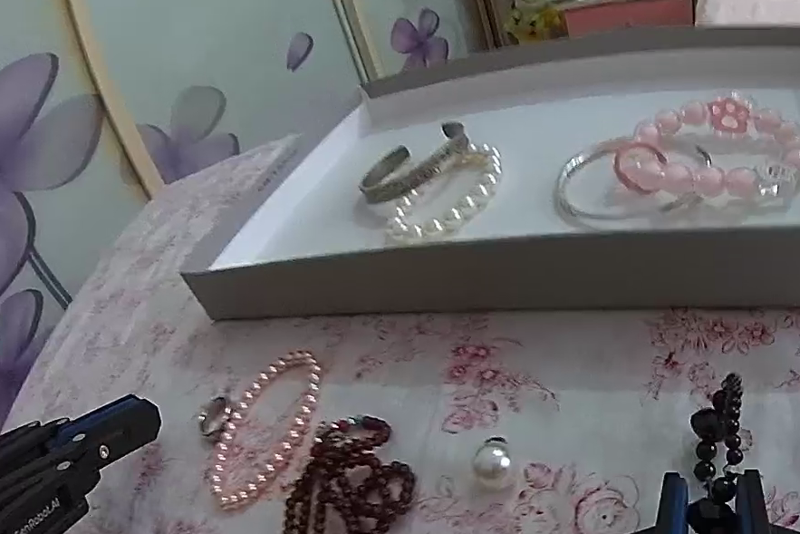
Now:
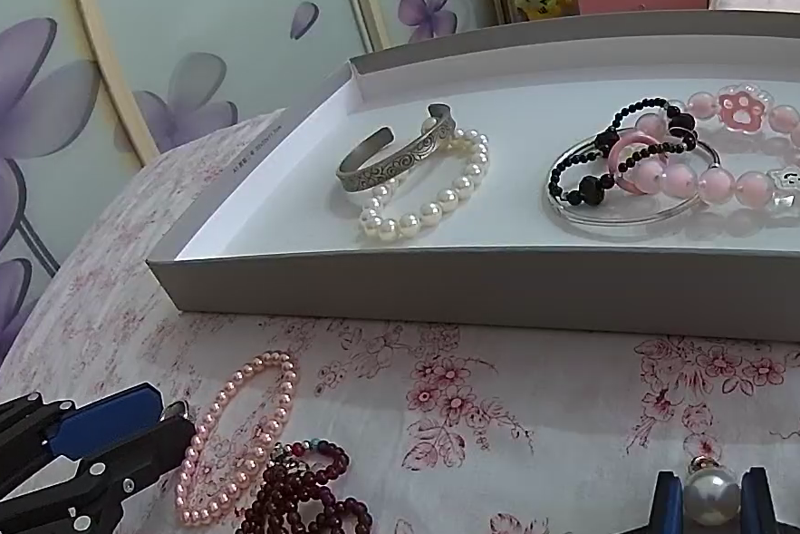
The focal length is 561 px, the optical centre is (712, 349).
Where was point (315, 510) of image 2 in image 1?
[363, 475]
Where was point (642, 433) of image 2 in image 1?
[654, 388]
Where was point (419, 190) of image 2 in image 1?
[439, 200]
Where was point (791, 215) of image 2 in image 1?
[776, 203]
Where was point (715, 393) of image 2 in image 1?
[715, 353]
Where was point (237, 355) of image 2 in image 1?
[275, 353]
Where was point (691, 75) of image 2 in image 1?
[681, 88]
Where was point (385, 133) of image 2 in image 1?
[402, 151]
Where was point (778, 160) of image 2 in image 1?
[763, 157]
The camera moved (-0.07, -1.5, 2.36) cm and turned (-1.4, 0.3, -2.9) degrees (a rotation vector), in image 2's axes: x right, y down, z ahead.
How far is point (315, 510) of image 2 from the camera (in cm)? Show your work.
In image 1: (363, 475)
Lens distortion: too large to triangulate
Depth by eye: about 12.3 cm
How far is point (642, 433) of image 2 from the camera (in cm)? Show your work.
In image 1: (654, 388)
Lens distortion: small
Without the rotation = (654, 388) rotated by (1.4, -0.3, 2.9) degrees = (650, 371)
Shift in y = 371 - 433 = -62 px
Pixels from centre = 371 - 349 = 22 px
Depth = (focal length * move down - pixels from centre * move ahead) / shift = (561 * (-1.5) - 22 * 2.36) / (-62) = (-841.5 - 51.92) / (-62) = -893.42 / (-62) = 14.4 cm
